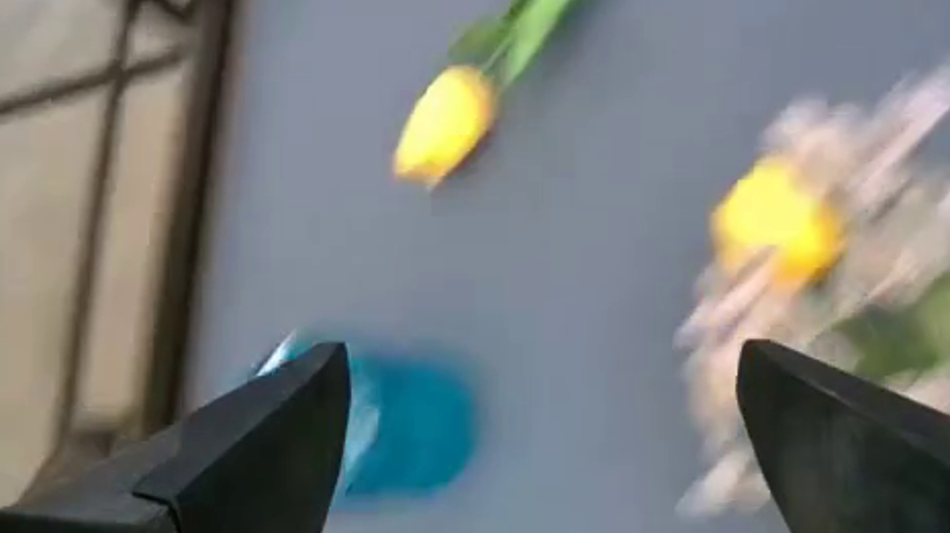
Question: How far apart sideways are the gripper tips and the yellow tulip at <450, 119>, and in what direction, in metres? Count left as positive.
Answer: 0.026

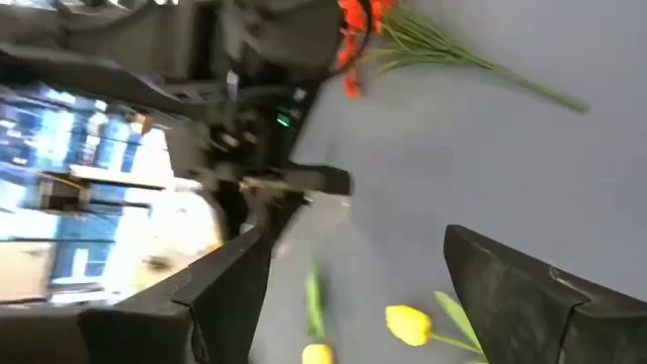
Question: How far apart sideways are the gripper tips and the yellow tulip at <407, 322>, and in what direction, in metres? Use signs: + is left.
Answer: -0.069

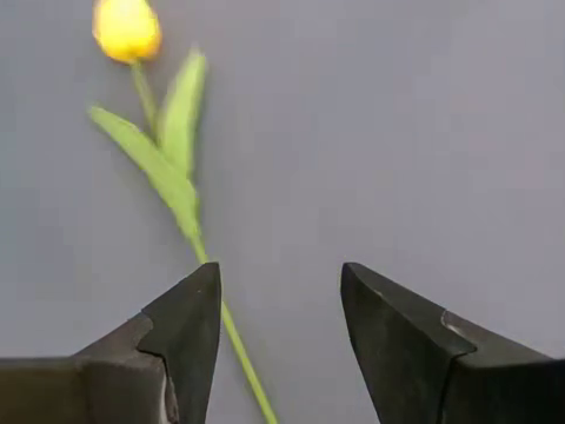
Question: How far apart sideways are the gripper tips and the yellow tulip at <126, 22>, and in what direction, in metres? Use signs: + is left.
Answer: 0.081

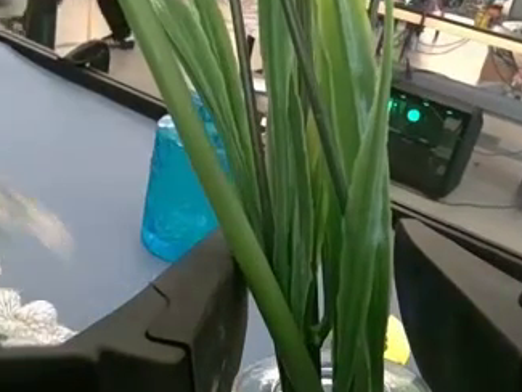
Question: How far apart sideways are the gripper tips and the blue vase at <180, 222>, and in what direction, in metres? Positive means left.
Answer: 0.073

